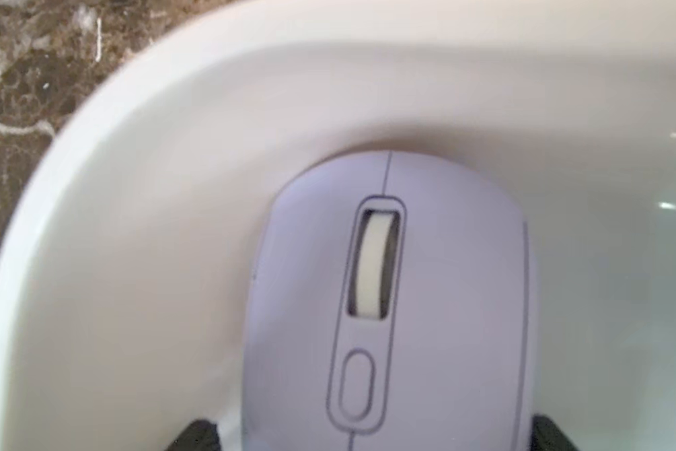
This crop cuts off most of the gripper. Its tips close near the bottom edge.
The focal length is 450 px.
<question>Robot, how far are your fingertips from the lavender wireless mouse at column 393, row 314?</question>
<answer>33 mm</answer>
